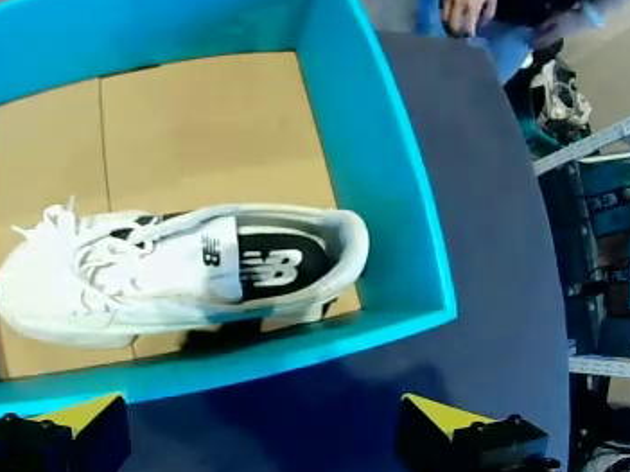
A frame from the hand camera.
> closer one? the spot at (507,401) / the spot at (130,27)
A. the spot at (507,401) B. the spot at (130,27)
B
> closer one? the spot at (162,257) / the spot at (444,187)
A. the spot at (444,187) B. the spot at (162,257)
B
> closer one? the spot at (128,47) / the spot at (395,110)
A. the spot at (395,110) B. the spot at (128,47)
A
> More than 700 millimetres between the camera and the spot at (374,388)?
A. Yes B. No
B
